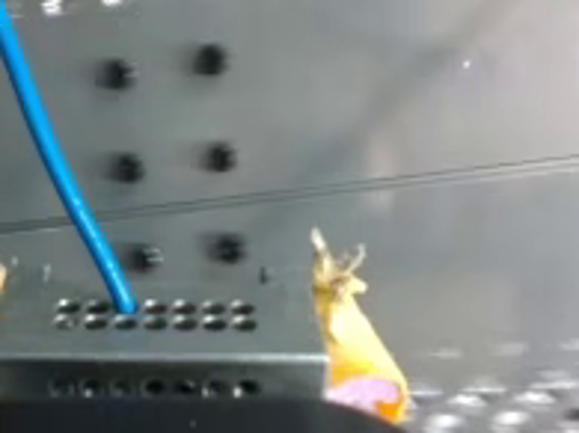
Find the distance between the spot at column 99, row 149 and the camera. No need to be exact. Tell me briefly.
30 centimeters or so.
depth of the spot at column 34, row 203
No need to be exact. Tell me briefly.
About 30 centimeters.
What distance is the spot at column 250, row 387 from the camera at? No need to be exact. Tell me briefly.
Roughly 11 centimeters.
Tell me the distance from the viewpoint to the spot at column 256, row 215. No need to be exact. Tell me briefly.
Close to 30 centimeters.
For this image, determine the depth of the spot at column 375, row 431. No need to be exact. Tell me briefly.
The camera is 9 centimeters from the spot at column 375, row 431.
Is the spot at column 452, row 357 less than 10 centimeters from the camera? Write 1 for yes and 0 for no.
0
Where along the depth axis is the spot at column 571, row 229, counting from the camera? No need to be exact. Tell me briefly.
About 30 centimeters.
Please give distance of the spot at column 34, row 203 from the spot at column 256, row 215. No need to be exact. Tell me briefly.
The distance is about 8 centimeters.
